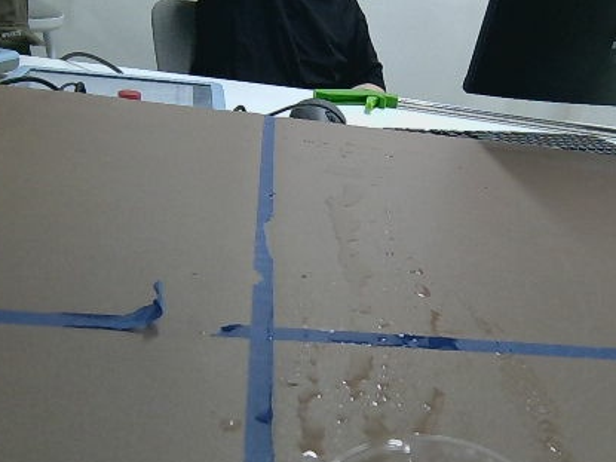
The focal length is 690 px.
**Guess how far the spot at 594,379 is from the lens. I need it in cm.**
29.4 centimetres from the camera.

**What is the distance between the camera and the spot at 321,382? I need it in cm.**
Roughly 27.1 centimetres from the viewpoint.

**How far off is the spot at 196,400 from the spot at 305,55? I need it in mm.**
That's roughly 1469 millimetres.

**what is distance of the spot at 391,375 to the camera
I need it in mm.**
Close to 282 millimetres.

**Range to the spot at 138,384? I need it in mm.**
About 259 millimetres from the camera.

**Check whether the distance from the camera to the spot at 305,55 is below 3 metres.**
yes

